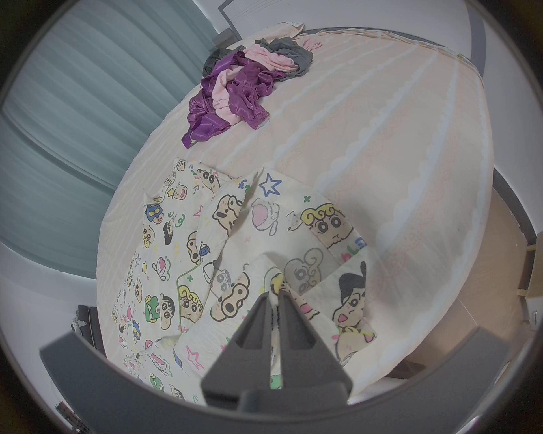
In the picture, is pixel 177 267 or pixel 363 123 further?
pixel 177 267

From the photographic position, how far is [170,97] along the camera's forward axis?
2.908 ft

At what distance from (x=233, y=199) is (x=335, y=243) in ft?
0.363

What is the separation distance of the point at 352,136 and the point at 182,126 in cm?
56.1

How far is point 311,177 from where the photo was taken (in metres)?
0.151

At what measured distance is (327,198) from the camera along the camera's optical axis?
136 millimetres

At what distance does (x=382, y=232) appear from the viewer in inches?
4.15

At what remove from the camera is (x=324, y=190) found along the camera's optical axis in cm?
14.0

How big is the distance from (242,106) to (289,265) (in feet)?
0.845

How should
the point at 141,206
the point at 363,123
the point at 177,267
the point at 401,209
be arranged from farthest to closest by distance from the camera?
the point at 141,206 → the point at 177,267 → the point at 363,123 → the point at 401,209

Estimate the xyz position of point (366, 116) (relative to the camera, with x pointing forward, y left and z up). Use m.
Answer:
(0.147, -0.127, 0.133)

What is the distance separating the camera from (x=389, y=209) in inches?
4.25

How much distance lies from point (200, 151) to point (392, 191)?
335 mm

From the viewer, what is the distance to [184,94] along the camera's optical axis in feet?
3.086

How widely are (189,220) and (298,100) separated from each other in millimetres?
269

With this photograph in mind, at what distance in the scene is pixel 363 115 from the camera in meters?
0.150

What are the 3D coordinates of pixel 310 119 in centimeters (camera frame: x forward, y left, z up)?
(18.2, -5.8, 14.0)

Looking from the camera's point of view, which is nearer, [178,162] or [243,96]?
[243,96]

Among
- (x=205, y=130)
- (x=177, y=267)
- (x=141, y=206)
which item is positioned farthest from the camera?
(x=141, y=206)

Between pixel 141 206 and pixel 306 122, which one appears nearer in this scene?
pixel 306 122

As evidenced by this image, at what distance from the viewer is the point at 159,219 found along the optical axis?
0.247m

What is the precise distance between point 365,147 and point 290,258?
0.145 meters

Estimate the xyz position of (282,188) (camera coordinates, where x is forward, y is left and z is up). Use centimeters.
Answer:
(14.4, -1.2, 2.9)
